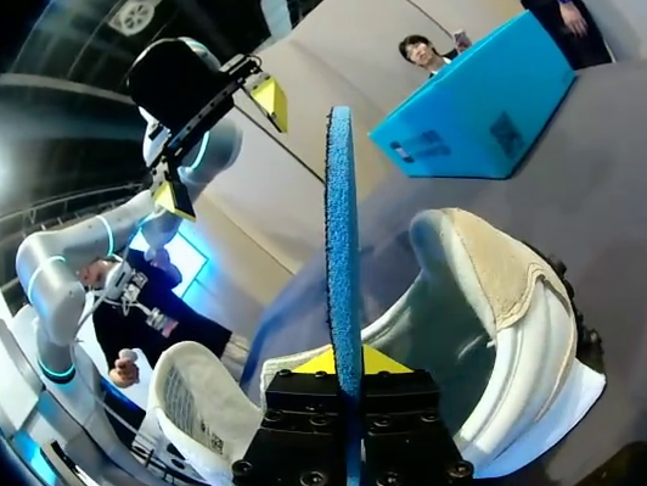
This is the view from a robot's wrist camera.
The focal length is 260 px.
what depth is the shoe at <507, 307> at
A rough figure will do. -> about 5 centimetres
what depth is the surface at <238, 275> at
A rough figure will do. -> about 200 centimetres
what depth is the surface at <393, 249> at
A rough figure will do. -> about 38 centimetres
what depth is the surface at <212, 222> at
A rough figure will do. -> about 191 centimetres
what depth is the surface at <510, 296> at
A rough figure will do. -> about 5 centimetres
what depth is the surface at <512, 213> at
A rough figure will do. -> about 20 centimetres
